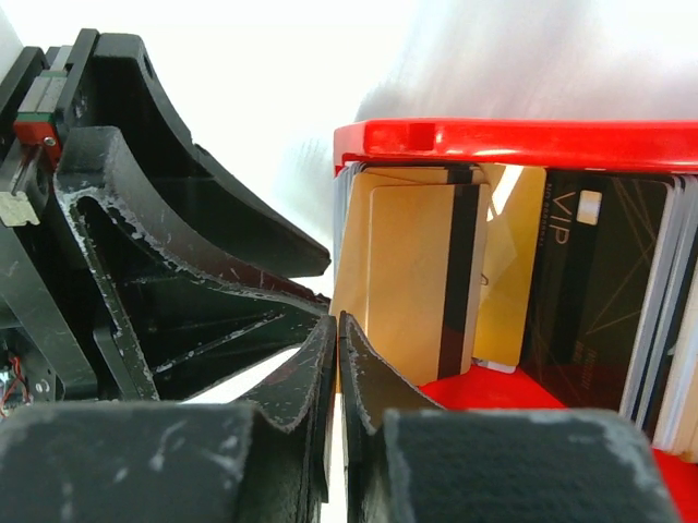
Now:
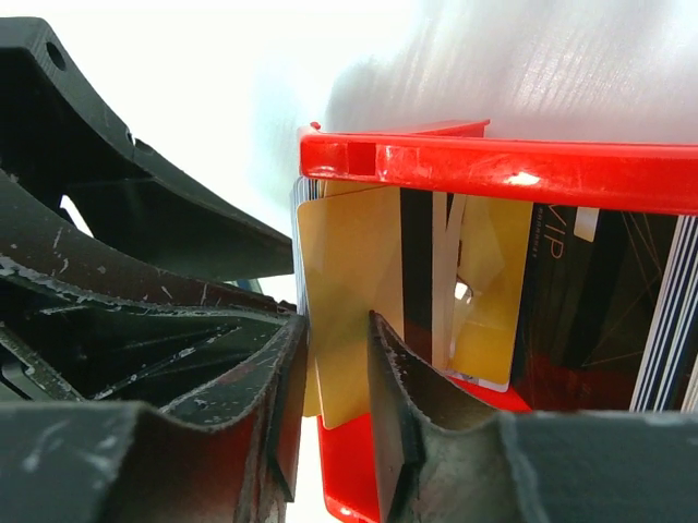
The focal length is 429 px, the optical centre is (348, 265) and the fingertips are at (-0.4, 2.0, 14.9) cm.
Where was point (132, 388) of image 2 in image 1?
[185, 365]
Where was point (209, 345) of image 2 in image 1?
[254, 331]
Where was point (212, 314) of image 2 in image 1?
[267, 297]
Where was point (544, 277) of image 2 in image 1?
[550, 262]
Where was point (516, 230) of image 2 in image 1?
[527, 223]
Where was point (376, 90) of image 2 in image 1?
[400, 110]
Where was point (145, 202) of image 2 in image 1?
[203, 200]
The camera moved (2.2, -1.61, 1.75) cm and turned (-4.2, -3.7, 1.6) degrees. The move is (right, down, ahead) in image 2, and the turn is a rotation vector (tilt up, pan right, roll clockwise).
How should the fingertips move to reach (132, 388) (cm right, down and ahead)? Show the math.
Match in image 1: (185, 365)
Lens distortion: small
Without the rotation = (185, 365) rotated by (4.2, 3.7, -1.6) degrees = (220, 335)
Shift in x = 220 - 132 = 88 px
Pixels from centre = 220 - 348 = -128 px
Depth = (focal length * move right - pixels from centre * move ahead) / shift = (429 * 2.2 - (-128) * 1.75) / 88 = (943.8 - (-224)) / 88 = 1167.8 / 88 = 13.3 cm
Right of the camera = (x - centre x) * depth / focal length = (132 - 348) * 13.3 / 429 = -6.7 cm
Down from the camera = (y - centre y) * depth / focal length = (388 - 265) * 13.3 / 429 = 3.8 cm
Offset = (right, down, depth) - fingertips = (-6.7, 3.8, 13.3) - (-0.4, 2.0, 14.9) = (-6.3, 1.8, -1.6) cm
Would the fingertips close on that exact spot? no
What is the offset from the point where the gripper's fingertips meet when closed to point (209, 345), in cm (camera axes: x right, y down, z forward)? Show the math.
Match in image 1: (254, 331)
Lens distortion: small
Without the rotation = (254, 331) rotated by (4.2, 3.7, -1.6) degrees = (285, 301)
Shift in x = 285 - 209 = 76 px
Pixels from centre = 285 - 348 = -63 px
Depth = (focal length * move right - pixels from centre * move ahead) / shift = (429 * 2.2 - (-63) * 1.75) / 76 = (943.8 - (-110.25)) / 76 = 1054.05 / 76 = 13.9 cm
Right of the camera = (x - centre x) * depth / focal length = (209 - 348) * 13.9 / 429 = -4.5 cm
Down from the camera = (y - centre y) * depth / focal length = (345 - 265) * 13.9 / 429 = 2.6 cm
Offset = (right, down, depth) - fingertips = (-4.5, 2.6, 13.9) - (-0.4, 2.0, 14.9) = (-4.1, 0.6, -1.0) cm
Would the fingertips close on that exact spot? maybe
